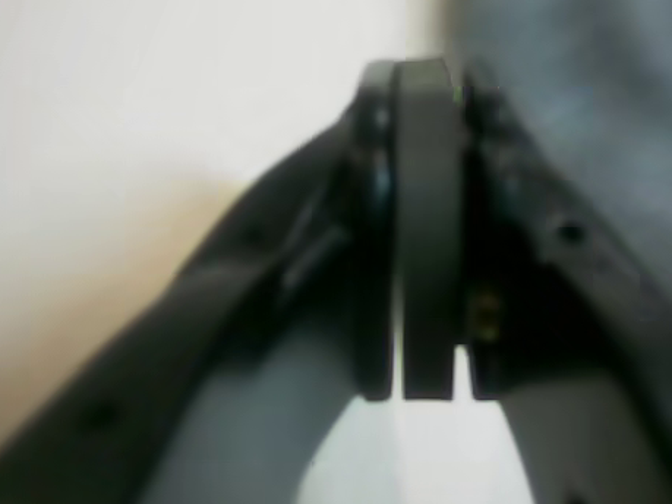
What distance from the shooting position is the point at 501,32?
18.2 centimetres

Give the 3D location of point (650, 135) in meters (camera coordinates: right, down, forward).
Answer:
(0.070, -0.026, 0.169)

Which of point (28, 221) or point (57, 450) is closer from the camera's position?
point (57, 450)

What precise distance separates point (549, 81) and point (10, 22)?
0.446 feet

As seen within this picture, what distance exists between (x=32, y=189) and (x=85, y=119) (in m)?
0.020

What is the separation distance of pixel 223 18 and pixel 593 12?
3.57 inches

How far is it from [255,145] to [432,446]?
77mm

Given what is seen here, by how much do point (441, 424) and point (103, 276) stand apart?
0.081m

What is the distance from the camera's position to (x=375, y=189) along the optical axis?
0.094 m

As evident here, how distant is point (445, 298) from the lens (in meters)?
0.095

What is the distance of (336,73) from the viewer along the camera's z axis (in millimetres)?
188

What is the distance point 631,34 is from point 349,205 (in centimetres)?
11.8

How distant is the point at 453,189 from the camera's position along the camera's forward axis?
0.094m

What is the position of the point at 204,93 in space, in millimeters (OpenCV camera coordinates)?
(-31, -39, 193)

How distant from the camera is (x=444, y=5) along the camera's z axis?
187mm

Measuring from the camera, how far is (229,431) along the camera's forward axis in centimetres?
7.3

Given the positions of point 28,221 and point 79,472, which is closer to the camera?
point 79,472

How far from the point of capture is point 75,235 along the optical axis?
18.9 centimetres

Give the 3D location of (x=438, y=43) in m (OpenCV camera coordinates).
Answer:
(0.025, -0.050, 0.185)

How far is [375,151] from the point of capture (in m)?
0.096
